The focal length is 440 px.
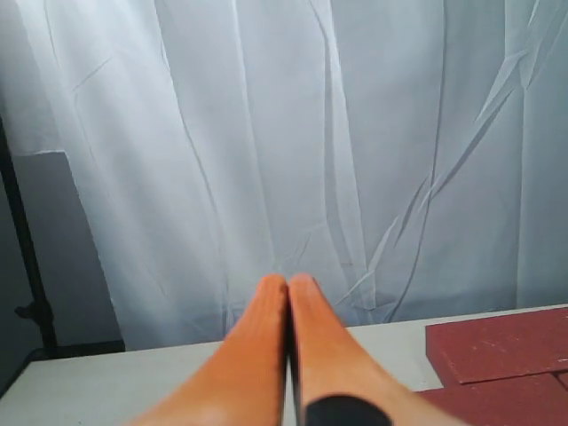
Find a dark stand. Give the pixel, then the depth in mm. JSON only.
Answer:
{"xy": [27, 267], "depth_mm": 738}

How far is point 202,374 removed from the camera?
72 millimetres

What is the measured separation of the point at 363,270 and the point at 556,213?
12.74 inches

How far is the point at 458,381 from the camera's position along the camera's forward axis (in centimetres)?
52.0

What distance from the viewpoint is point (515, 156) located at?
690mm

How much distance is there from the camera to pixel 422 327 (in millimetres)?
705

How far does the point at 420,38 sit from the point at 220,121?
1.039 feet

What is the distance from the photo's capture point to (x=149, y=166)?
0.692 metres

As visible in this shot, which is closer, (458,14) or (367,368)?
(367,368)

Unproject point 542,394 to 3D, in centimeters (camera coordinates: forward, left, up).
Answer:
(48.5, -28.6, -22.2)

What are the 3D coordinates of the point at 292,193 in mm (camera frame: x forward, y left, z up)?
(702, -16, 0)

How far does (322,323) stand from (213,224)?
0.643m

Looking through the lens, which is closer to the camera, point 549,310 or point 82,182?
point 549,310

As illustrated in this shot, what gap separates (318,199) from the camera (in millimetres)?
706

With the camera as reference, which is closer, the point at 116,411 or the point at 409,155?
the point at 116,411

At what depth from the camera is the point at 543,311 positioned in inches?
24.73

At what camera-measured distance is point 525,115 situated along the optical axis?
672 millimetres

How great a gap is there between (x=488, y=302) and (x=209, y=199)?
510mm
